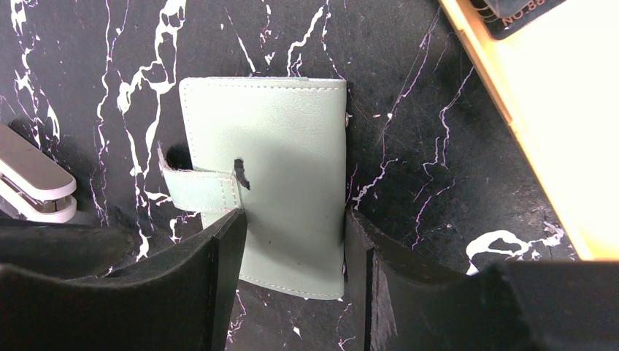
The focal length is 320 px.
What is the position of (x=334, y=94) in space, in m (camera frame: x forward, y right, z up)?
(0.121, 0.009, 0.032)

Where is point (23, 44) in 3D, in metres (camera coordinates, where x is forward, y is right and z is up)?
(0.222, -0.203, 0.095)

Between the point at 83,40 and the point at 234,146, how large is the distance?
14.1 centimetres

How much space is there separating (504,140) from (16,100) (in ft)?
1.104

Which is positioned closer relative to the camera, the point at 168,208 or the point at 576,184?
the point at 576,184

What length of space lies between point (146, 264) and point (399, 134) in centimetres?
10.2

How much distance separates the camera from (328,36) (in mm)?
131

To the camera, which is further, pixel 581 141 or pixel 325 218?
pixel 325 218

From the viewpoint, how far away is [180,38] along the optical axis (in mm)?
163

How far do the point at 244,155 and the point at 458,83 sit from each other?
0.296 feet

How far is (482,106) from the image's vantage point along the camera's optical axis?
0.115 metres

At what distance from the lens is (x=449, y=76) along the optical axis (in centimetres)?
11.6

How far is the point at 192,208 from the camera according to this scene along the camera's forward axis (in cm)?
16.0

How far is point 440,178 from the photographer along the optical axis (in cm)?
12.9

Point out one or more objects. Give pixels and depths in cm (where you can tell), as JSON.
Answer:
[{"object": "credit card", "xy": [522, 11]}, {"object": "sage-green card holder", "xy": [281, 153], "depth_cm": 13.4}, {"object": "golden tin", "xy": [482, 73]}]

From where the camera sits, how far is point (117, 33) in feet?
0.592

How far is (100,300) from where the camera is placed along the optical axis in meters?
0.045

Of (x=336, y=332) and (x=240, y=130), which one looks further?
(x=336, y=332)
